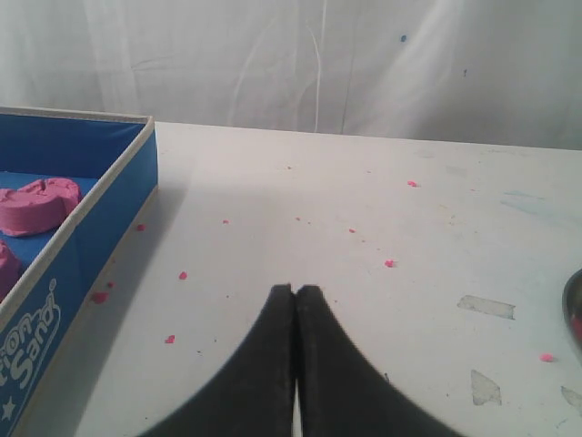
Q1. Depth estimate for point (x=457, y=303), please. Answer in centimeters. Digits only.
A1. 39.8

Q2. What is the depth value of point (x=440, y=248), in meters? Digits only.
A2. 0.469

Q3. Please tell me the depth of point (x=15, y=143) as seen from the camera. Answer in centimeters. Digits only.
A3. 49.4

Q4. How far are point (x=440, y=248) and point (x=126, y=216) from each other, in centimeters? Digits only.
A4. 31.6

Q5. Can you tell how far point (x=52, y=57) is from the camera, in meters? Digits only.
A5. 0.740

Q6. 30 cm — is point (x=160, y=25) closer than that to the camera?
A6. no

